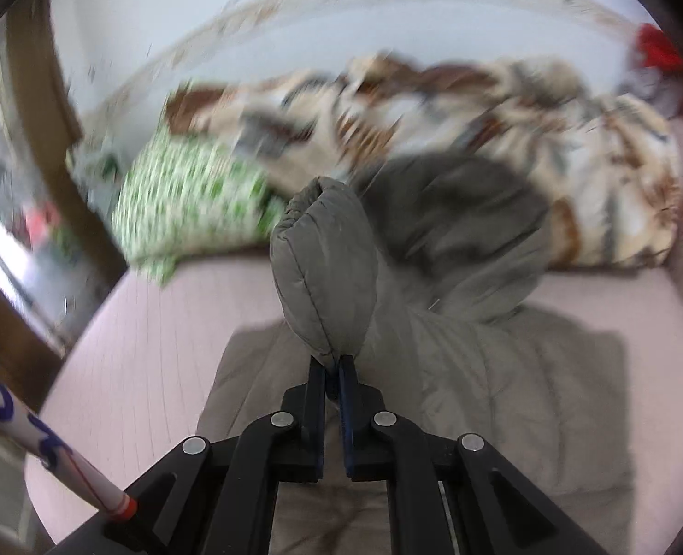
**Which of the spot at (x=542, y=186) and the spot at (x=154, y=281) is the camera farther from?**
spot at (x=154, y=281)

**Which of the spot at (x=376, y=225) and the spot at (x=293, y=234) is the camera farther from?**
spot at (x=376, y=225)

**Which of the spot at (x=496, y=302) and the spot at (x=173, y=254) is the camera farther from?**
spot at (x=173, y=254)

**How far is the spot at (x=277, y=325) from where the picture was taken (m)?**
0.348

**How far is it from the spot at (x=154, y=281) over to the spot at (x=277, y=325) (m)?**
0.417

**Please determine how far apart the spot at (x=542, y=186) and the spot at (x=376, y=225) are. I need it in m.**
0.286

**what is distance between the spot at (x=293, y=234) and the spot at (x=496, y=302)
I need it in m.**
0.308

